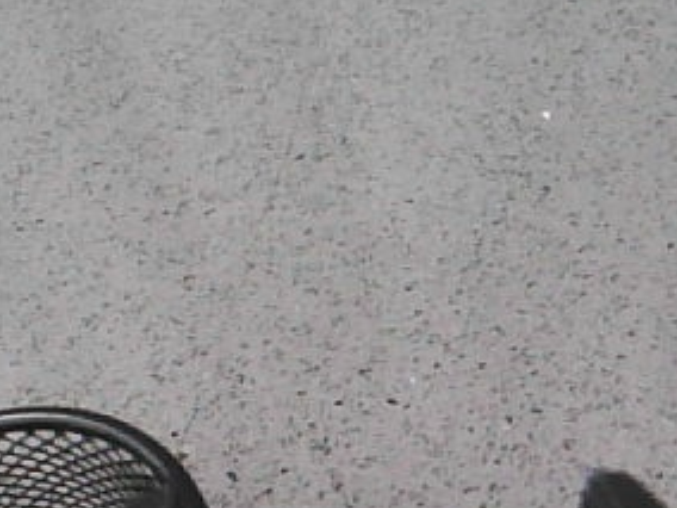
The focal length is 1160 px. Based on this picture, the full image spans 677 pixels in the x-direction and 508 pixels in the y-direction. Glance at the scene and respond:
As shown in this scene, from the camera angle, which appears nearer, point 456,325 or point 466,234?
point 456,325

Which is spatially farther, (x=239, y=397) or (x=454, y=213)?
(x=454, y=213)

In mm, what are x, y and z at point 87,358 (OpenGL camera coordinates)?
(-78, -33, -368)

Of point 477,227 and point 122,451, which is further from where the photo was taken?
point 477,227

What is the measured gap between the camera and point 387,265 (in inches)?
14.57

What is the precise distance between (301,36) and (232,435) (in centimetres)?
18.9

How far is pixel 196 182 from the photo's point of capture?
0.42 m

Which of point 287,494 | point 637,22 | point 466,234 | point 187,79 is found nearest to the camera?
point 287,494

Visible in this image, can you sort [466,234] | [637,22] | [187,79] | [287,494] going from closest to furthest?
[287,494], [466,234], [637,22], [187,79]

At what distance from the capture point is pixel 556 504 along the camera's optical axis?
30.1 centimetres

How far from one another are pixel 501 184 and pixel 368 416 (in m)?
0.10

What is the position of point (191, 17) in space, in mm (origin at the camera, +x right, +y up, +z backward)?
(-61, 98, -488)

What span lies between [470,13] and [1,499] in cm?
28.2

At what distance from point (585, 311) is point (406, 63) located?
0.14 m

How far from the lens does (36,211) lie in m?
0.42

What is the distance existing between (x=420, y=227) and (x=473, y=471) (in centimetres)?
9.4

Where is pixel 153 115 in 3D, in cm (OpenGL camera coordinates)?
(-7.0, 5.3, -44.7)

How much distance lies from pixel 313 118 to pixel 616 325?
0.482ft

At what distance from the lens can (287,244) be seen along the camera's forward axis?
1.265 feet

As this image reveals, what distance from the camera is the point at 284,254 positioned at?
38.3 centimetres

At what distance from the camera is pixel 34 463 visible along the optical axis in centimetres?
23.8

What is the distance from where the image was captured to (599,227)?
363 millimetres

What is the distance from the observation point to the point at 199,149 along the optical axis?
0.43 meters
